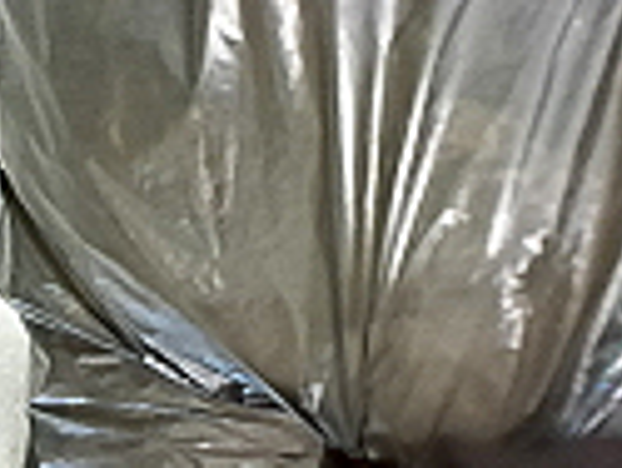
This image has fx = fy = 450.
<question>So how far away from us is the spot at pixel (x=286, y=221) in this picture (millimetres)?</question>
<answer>136 millimetres</answer>
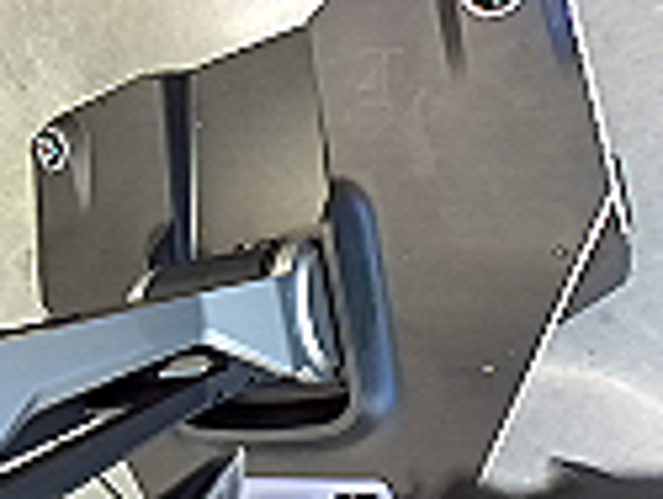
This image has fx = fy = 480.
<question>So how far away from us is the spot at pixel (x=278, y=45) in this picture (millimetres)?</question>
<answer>549 millimetres</answer>
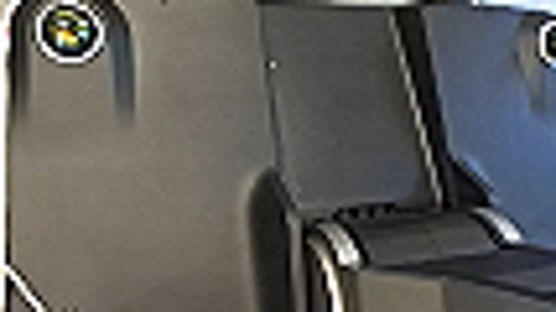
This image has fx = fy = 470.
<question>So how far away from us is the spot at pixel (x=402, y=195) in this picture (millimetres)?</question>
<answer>513 millimetres</answer>
